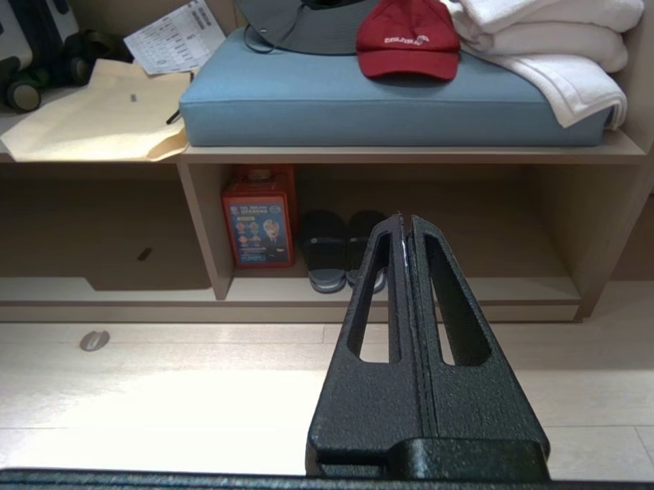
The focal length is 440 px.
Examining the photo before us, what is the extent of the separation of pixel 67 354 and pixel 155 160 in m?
0.524

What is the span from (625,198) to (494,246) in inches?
13.55

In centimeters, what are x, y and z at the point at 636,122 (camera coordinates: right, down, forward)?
(54.4, -21.6, 72.7)

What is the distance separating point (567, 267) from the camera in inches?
38.59

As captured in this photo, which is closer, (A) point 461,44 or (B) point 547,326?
(A) point 461,44

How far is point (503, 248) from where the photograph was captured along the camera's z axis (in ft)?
3.481

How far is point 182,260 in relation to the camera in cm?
108.5

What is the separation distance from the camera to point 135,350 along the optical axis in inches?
38.61

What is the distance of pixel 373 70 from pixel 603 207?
0.527 metres

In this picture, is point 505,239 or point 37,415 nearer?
point 37,415

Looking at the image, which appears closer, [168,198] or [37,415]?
[37,415]

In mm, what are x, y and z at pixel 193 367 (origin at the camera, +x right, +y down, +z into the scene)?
(-273, 254, 937)

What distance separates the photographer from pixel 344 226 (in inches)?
43.65

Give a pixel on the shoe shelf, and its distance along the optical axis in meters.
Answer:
(205, 224), 0.859 meters

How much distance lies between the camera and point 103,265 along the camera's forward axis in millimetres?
1084

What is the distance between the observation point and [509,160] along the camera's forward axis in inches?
28.18

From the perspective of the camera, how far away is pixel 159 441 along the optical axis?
81.7cm

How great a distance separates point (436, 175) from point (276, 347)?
2.272 feet
